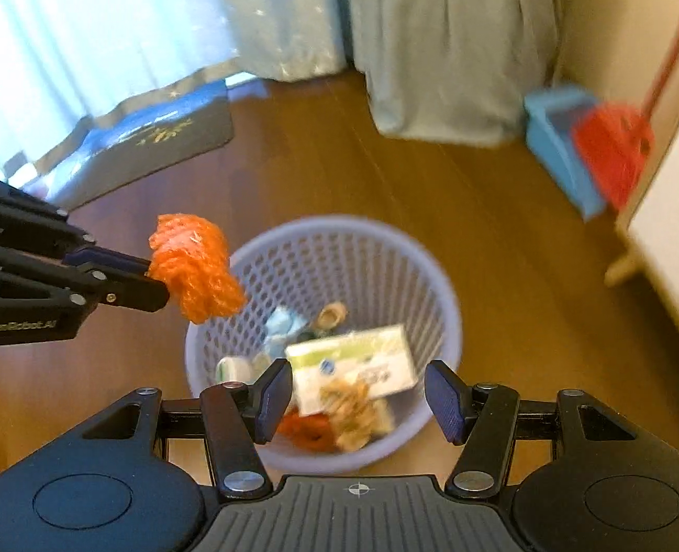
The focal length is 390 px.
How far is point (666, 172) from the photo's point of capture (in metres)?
0.33

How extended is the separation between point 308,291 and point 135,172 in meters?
0.64

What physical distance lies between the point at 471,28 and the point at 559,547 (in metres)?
0.70

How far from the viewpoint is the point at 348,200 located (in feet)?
2.19

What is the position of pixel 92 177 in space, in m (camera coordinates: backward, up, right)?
(-0.843, 0.257, -0.632)

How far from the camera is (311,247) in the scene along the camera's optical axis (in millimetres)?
397

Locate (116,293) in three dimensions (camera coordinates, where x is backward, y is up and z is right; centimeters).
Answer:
(-16.6, -0.7, -10.6)

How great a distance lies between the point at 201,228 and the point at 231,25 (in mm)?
836

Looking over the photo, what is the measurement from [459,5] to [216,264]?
602 mm

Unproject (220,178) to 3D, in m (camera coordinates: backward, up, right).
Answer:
(-0.752, 0.196, -0.239)

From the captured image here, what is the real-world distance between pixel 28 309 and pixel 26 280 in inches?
0.69

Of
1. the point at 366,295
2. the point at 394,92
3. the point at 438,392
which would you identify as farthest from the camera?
the point at 394,92

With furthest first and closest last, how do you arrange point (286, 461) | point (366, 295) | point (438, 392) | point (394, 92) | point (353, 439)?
point (394, 92)
point (366, 295)
point (353, 439)
point (286, 461)
point (438, 392)

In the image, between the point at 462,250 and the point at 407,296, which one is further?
the point at 462,250

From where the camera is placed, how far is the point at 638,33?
48.3 centimetres

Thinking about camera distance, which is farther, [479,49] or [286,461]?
[479,49]

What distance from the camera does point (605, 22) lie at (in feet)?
1.80

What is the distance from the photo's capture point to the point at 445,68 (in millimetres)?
629

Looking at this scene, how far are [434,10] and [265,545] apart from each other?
72.1 centimetres

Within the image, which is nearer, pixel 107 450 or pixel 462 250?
pixel 107 450

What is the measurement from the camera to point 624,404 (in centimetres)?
41.7

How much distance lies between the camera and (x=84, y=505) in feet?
0.15

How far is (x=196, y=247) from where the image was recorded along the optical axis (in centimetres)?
19.7
